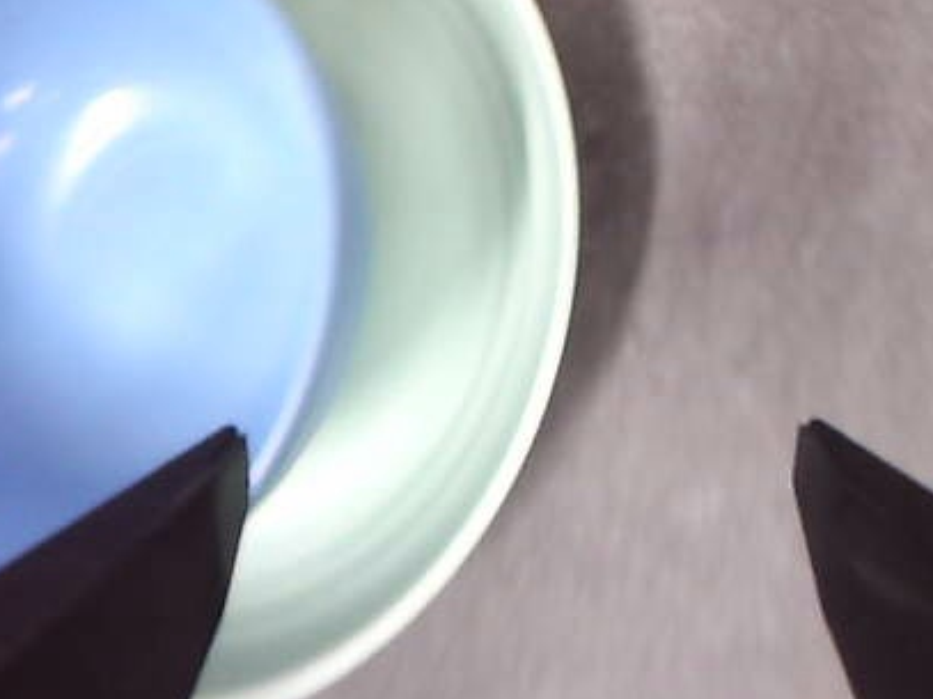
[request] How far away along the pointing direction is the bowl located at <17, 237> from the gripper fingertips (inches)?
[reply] 5.1in
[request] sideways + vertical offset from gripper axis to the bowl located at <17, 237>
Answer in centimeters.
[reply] 12.3cm to the left / 2.6cm down
